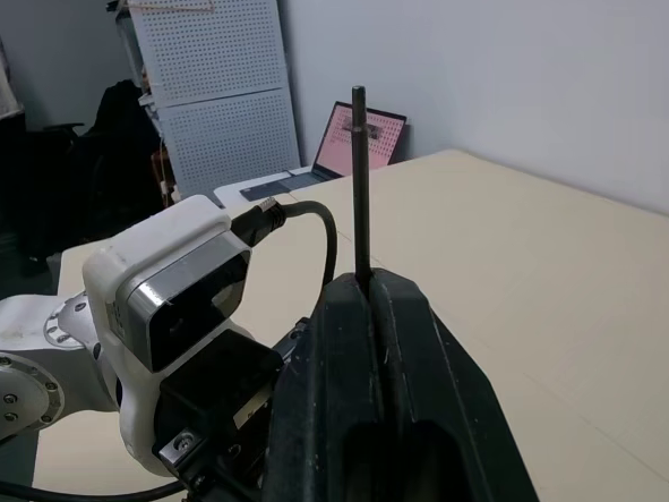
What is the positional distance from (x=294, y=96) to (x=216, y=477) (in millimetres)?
1399

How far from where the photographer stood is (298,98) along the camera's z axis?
1.397 meters

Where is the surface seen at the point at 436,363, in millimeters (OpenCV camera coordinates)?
(15, 16, 66)

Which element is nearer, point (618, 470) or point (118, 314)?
point (118, 314)

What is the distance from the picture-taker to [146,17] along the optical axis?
1146 mm

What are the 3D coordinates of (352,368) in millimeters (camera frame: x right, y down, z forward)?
(3, 17, 64)

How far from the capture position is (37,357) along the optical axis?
208mm

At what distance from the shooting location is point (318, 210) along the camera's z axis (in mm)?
197

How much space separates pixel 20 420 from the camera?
22.3cm

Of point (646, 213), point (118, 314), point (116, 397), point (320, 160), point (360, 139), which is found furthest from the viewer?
point (320, 160)

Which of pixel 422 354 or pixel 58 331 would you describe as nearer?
pixel 422 354

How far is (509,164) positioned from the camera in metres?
0.786

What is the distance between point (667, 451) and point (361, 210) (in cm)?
32.4

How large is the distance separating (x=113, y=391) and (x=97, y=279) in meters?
0.101

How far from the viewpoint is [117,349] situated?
0.148 meters

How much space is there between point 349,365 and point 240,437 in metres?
0.115

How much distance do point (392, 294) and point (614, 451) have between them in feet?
1.015

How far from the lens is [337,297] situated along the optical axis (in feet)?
0.259

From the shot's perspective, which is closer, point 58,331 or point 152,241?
point 152,241

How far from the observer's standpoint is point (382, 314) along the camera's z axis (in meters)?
0.077

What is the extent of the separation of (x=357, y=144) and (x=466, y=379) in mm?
50

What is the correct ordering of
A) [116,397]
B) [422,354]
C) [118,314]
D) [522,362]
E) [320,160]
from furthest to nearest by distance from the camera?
1. [320,160]
2. [522,362]
3. [116,397]
4. [118,314]
5. [422,354]

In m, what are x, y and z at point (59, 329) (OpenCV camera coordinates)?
(-0.137, 0.039, 0.217)
